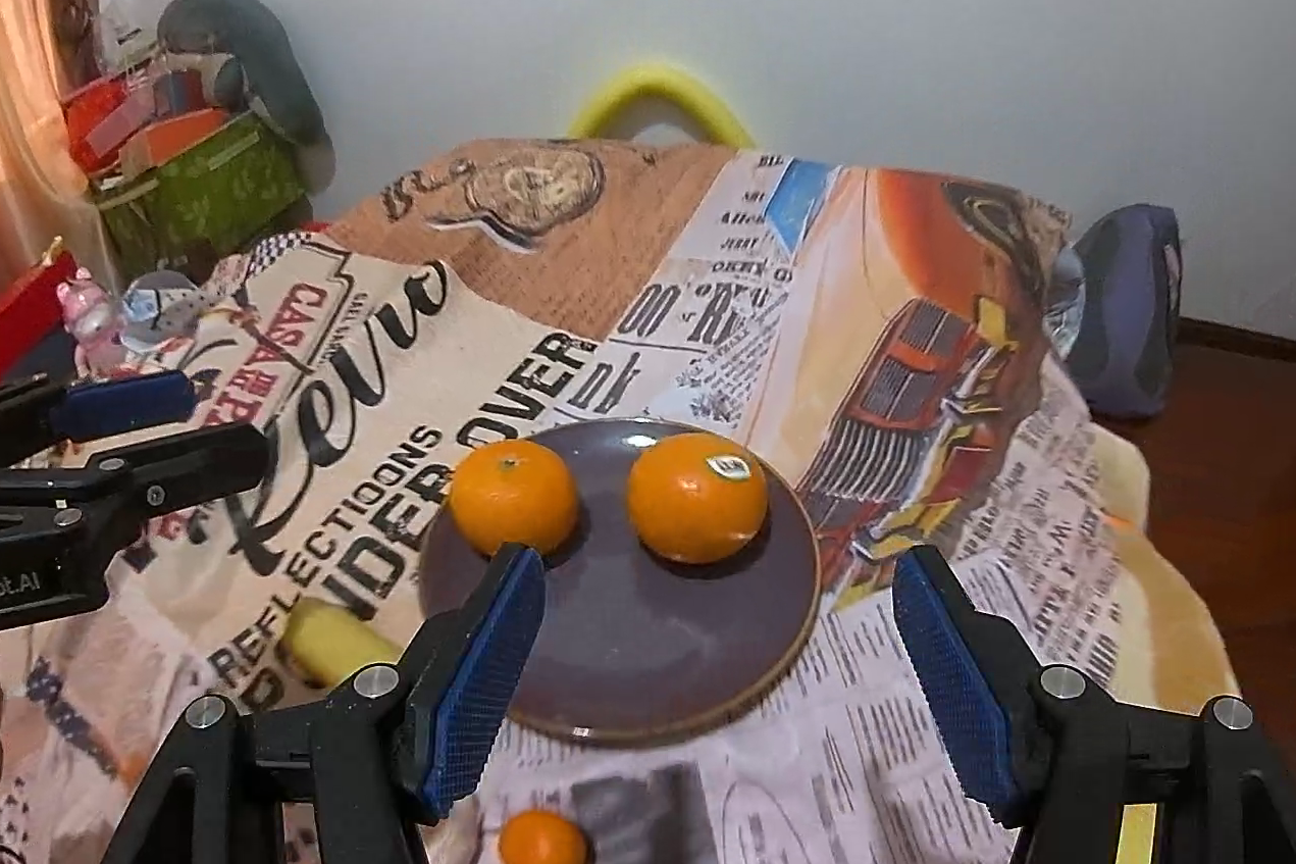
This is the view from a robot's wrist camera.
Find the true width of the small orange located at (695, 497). 6.6 centimeters
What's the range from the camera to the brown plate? 27.1 centimeters
